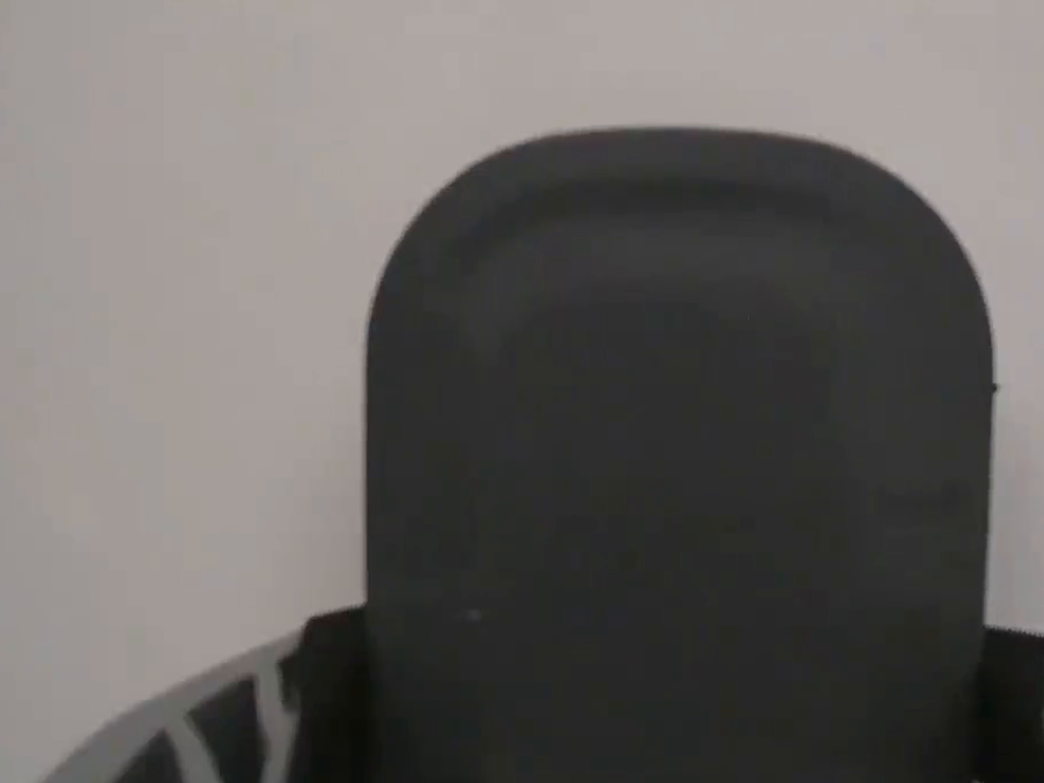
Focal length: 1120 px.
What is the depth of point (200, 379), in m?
0.15
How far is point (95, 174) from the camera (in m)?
0.15
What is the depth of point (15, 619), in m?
0.15
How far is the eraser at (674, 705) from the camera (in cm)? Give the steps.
True size ≈ 5.9 cm
Edges: (374, 696), (973, 715)
Size in pixels = sqrt((973 - 374)^2 + (715 - 696)^2) = 599 px
Distance from the camera = focal length * true size / size in pixels = 1120 * 5.9 / 599 = 11.0 cm
